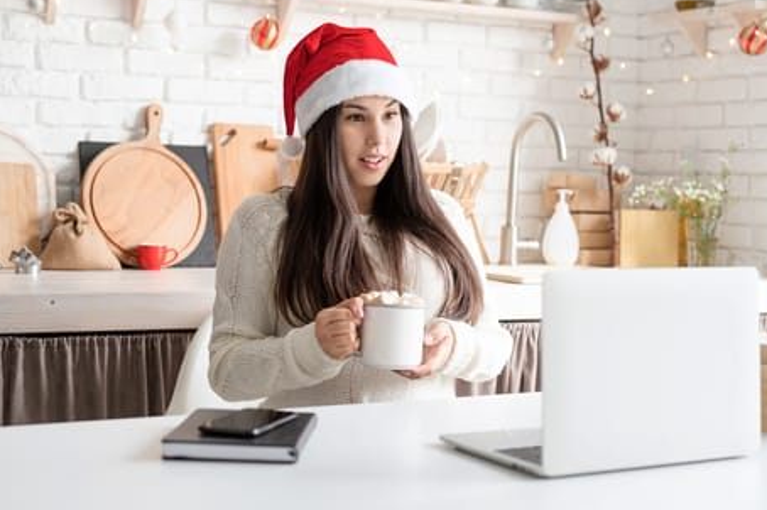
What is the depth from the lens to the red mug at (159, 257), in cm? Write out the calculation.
Edge pixels: (135, 257), (178, 257)
Real span across the line of sight ≈ 12.9 cm
Span in pixels = 178 - 135 = 43 px
Focal length ≈ 1240 px
Distance = focal length · real span / span in pixels = 1240 · 12.9 / 43 = 372.0 cm
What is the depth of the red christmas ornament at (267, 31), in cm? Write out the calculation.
Edge pixels: (266, 16), (266, 51)
Real span across the line of sight ≈ 11.3 cm
Span in pixels = 51 - 16 = 35 px
Distance = focal length · real span / span in pixels = 1240 · 11.3 / 35 = 400.3 cm
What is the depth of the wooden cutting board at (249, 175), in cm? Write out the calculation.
Edge pixels: (210, 125), (220, 241)
Real span across the line of sight ≈ 38.1 cm
Span in pixels = √((220 - 210)² + (241 - 125)²) = 116 px
Distance = focal length · real span / span in pixels = 1240 · 38.1 / 116 = 407.3 cm
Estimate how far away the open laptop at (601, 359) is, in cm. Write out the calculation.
Edge pixels: (442, 437), (759, 432)
Real span across the line of sight ≈ 38.8 cm
Span in pixels = √((759 - 442)² + (437 - 432)²) = 317 px
Distance = focal length · real span / span in pixels = 1240 · 38.8 / 317 = 151.8 cm
